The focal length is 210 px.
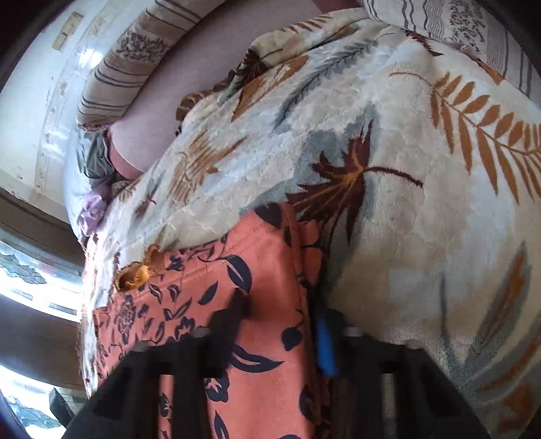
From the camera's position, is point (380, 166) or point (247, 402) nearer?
point (247, 402)

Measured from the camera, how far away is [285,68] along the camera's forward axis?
0.861ft

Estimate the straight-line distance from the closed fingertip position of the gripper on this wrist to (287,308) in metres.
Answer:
0.025

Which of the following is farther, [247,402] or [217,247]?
[217,247]

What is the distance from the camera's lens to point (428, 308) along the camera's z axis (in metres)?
0.083

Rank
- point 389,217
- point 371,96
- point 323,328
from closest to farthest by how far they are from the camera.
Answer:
point 323,328 < point 389,217 < point 371,96

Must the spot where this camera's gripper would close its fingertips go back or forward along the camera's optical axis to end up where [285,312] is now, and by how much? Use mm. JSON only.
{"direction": "back", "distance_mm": 25}

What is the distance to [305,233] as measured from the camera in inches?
4.98

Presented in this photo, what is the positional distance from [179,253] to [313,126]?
0.184 metres

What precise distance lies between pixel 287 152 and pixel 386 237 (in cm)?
12.1

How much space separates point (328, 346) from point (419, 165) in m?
0.122

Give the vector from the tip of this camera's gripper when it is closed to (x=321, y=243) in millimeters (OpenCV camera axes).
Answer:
(30, -33, 4)

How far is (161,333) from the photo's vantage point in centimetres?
15.9

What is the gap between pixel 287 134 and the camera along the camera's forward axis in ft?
0.630

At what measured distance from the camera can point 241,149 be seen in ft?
0.749

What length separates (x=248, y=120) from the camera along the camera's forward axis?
0.250m

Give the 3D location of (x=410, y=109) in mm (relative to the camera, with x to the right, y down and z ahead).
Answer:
(106, -101, 114)

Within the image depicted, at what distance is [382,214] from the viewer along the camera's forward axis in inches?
4.51

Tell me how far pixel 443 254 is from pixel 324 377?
0.303 ft

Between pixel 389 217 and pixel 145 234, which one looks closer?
pixel 389 217

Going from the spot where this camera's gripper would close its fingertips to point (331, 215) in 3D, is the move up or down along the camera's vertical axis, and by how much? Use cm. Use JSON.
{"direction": "up", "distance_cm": 5.2}

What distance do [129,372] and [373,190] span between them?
6.21 inches

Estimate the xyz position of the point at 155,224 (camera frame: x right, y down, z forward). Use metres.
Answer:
(-0.189, -0.022, 0.294)

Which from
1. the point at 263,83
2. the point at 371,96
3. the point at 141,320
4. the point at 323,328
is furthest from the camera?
the point at 263,83

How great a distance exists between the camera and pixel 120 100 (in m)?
0.304

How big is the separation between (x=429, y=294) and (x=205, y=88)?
481 mm

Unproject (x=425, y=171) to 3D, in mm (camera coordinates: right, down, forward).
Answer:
(98, -43, 104)
